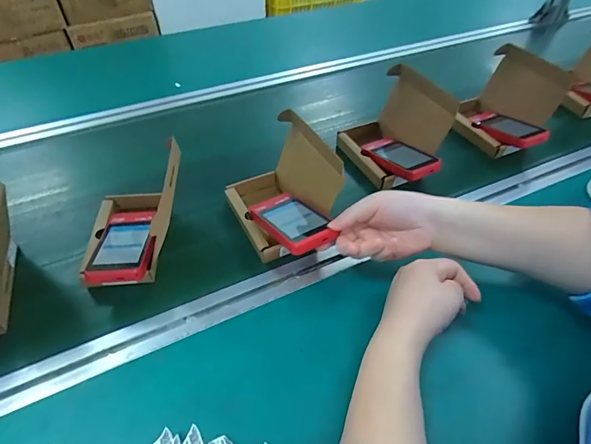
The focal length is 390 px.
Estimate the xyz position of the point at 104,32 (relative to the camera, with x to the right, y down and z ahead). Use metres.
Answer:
(-0.924, -0.916, 1.886)

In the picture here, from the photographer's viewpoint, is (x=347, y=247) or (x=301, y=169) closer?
(x=347, y=247)

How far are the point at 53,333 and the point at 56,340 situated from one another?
1.1 centimetres

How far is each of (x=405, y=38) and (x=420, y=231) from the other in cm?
122.3

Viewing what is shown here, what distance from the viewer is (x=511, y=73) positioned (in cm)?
67.9

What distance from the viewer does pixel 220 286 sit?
0.468 metres

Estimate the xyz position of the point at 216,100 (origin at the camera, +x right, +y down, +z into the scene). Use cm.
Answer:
(-15.1, -23.1, 74.3)

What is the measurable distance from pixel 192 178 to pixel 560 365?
21.74 inches

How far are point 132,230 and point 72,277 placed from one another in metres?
0.093

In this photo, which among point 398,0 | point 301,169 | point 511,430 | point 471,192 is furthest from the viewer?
point 398,0

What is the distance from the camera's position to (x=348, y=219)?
425 millimetres

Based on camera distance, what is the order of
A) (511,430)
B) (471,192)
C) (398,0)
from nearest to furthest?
(511,430) < (471,192) < (398,0)

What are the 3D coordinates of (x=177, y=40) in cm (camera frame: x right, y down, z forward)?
(-32.6, -50.0, 107.5)

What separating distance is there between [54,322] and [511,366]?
51.1 cm

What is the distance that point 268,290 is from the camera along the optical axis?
0.462 m

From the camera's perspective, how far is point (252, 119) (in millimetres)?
735

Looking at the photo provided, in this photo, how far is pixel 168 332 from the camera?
427 millimetres

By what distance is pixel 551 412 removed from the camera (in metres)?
0.398

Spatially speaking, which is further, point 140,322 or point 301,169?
point 301,169

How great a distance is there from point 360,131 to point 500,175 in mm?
232

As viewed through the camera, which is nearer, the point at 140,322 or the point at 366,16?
the point at 140,322

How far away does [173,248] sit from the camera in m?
0.509

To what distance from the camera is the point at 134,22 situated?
1879 millimetres
